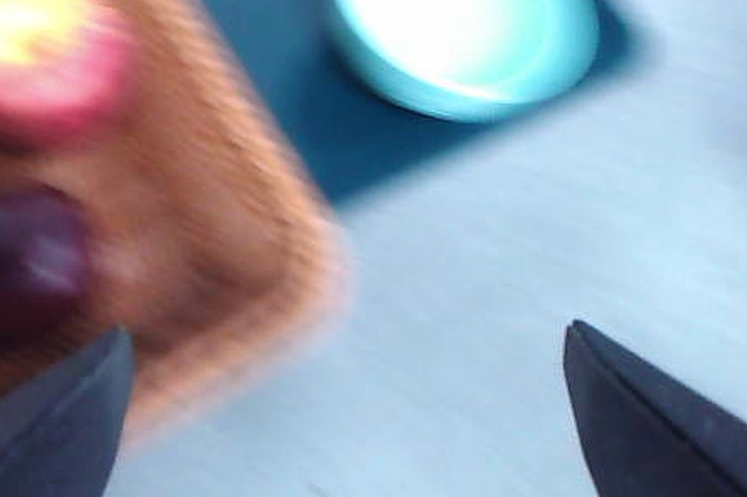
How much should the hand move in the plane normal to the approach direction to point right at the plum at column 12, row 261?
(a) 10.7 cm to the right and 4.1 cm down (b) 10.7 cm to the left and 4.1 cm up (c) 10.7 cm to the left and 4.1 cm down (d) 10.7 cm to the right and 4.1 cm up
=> c
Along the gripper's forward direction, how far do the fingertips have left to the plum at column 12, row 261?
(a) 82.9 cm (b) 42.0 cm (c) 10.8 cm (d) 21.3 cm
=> c
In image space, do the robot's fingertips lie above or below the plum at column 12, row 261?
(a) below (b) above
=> a
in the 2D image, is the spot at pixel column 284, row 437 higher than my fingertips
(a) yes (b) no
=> b
